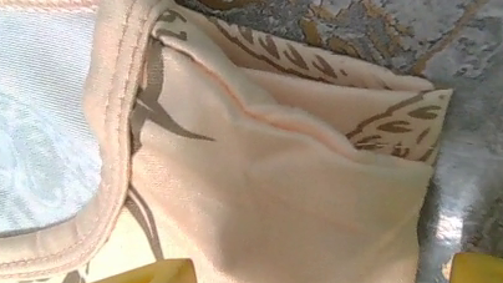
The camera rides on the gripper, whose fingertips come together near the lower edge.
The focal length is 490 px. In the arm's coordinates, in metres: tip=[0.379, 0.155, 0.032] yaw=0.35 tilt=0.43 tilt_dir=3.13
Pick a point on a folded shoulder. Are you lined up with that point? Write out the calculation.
Folded shoulder: pixel (279, 208)
Spot straight below the gripper: (335, 262)
Offset right in the image ≈ -0.011 m
Offset up in the image ≈ 0.010 m
Image right, in the arm's axes = (cos(yaw), sin(yaw)) = (cos(0.35), sin(0.35)) = (0.939, 0.343)
Image up, in the arm's axes = (-sin(yaw), cos(yaw)) = (-0.343, 0.939)
Move = offset right × image right + offset up × image up = -0.011 × (0.939, 0.343) + 0.010 × (-0.343, 0.939) = (-0.014, 0.006) m
Goal = tip + move = (0.379, 0.155) + (-0.014, 0.006) = (0.365, 0.161) m
Length of the move = √((-0.014)² + 0.006²) = 0.015 m
Lined up (within 0.02 m)? 0.015 < 0.02, so yes
